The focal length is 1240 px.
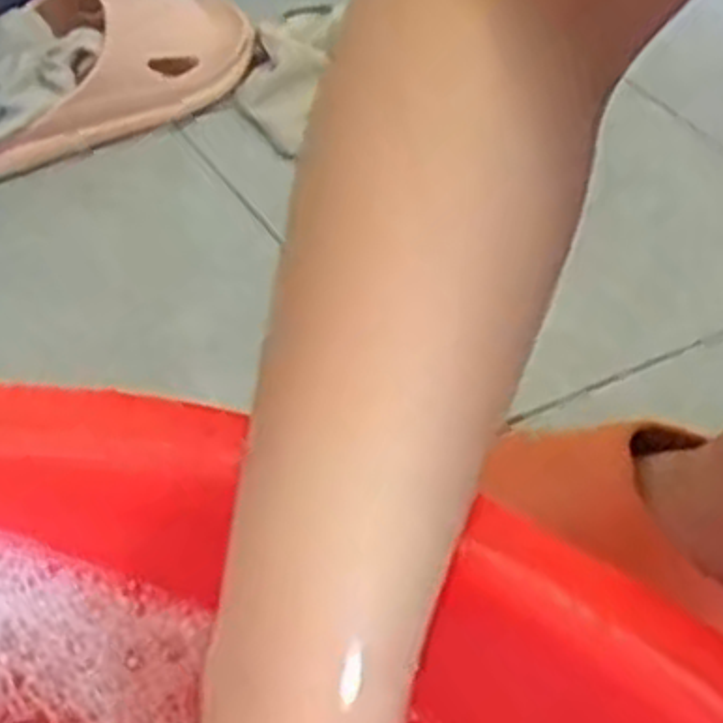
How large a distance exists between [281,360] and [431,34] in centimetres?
8.8

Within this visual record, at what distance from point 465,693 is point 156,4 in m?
0.546

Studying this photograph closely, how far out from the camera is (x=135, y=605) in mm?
365

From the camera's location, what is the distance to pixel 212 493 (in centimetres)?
35.6

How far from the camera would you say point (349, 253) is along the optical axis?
29.8cm

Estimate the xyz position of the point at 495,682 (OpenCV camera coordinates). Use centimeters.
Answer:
(3.6, 8.7, 35.5)

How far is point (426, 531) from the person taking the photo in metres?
0.295

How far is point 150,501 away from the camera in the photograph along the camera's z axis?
35.9 cm

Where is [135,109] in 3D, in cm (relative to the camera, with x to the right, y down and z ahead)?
(-13.8, -15.4, 73.9)

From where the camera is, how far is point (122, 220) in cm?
68.7

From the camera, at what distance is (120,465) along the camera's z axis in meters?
0.358

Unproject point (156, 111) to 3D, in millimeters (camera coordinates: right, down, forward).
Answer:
(-127, -155, 753)

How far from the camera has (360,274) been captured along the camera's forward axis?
296 millimetres

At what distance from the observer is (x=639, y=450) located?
533mm

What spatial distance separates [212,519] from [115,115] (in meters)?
0.435
